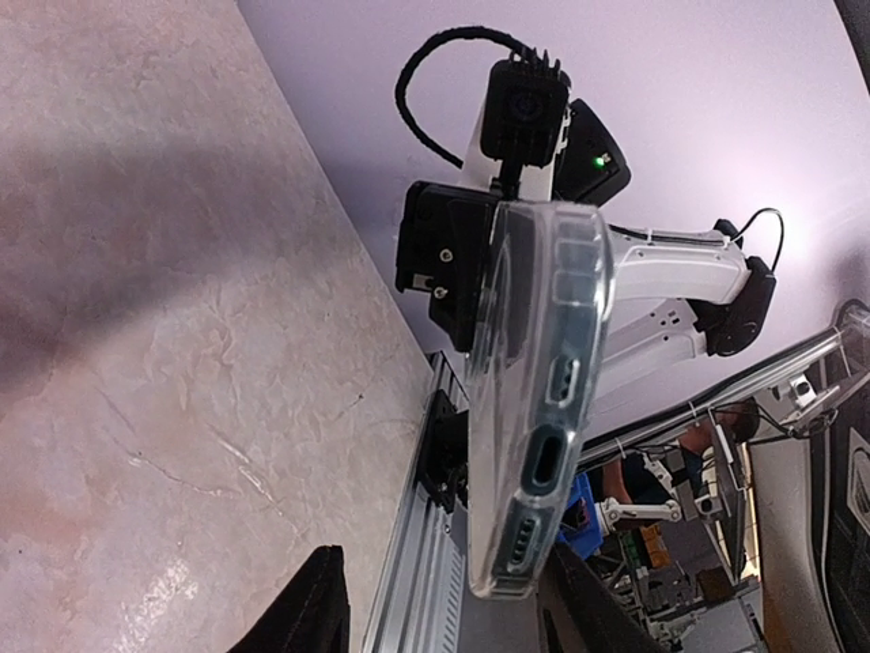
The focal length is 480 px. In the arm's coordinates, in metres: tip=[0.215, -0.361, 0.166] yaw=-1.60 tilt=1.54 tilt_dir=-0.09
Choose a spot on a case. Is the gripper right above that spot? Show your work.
Case: at (548, 282)
Going straight down, the gripper lands at: (93, 623)
Error right in the picture ≈ -0.046 m (measured parallel to the ground, though from here the point appears right of the landing spot)
Error up in the picture ≈ 0.008 m
Picture right, in the arm's axes = (cos(yaw), sin(yaw)) = (cos(-1.60), sin(-1.60)) = (-0.029, -1.000)
Picture up, in the arm's axes = (-sin(yaw), cos(yaw)) = (1.000, -0.029)
Move = error right · picture right + error up · picture up = -0.046 · (-0.029, -1.000) + 0.008 · (1.000, -0.029) = (0.009, 0.046) m
Target = tip + move = (0.215, -0.361) + (0.009, 0.046) = (0.224, -0.315) m
Distance to move = √(0.009² + 0.046²) = 0.047 m
Lined up (within 0.02 m)? 0.047 ≥ 0.02, so no
